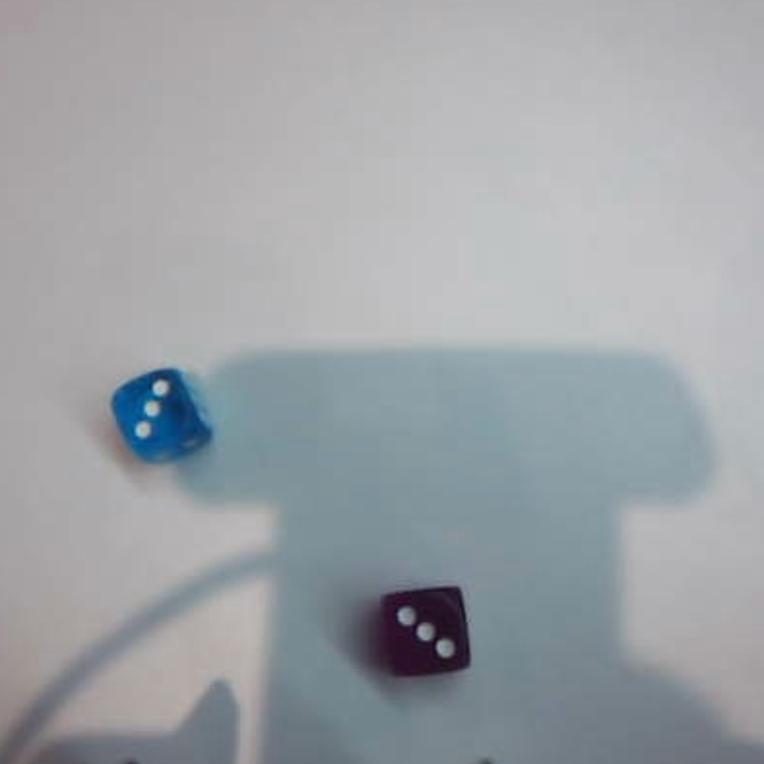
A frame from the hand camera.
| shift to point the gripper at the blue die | Left by 2.7 cm; up by 1.1 cm. |
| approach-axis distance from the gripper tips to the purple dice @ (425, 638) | 2.8 cm. |
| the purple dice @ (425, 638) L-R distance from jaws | Right by 1.3 cm. |
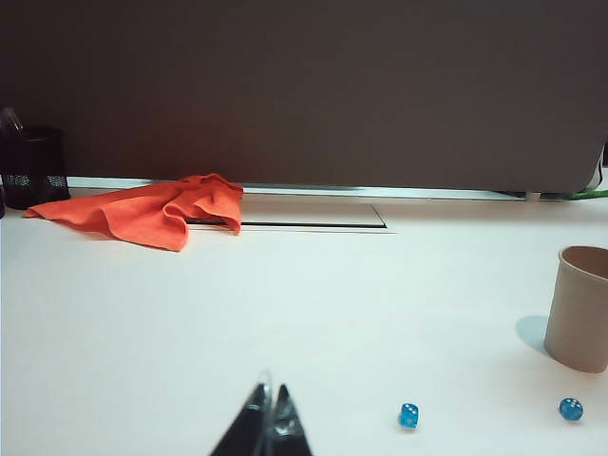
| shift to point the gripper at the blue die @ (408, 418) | Right by 7.6 cm; down by 18.6 cm. |
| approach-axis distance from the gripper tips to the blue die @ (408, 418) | 13.9 cm. |
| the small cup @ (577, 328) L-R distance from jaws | Right by 23.2 cm. |
